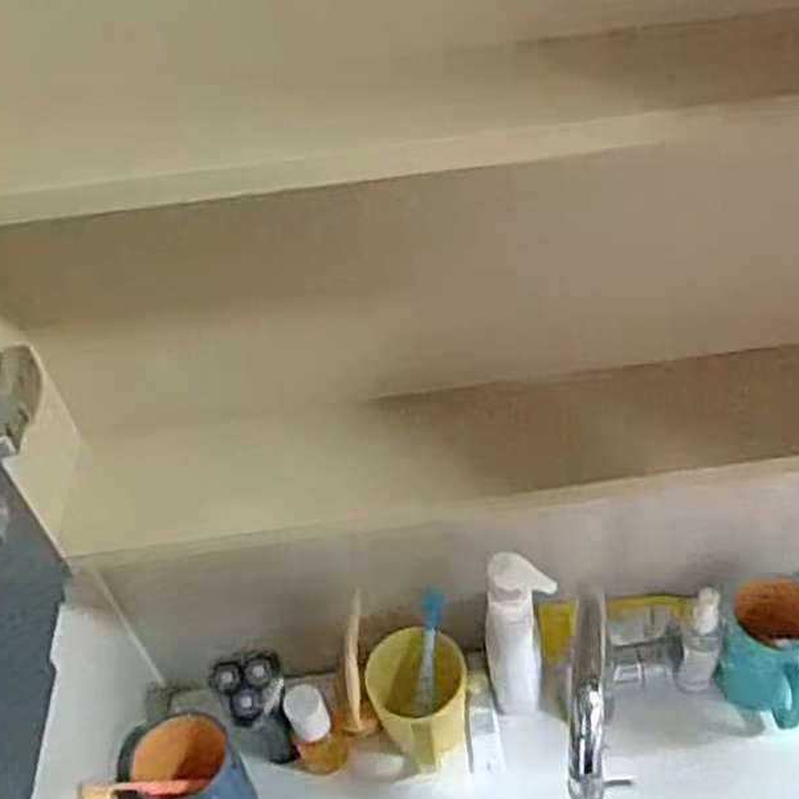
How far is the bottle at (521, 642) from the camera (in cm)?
81.8
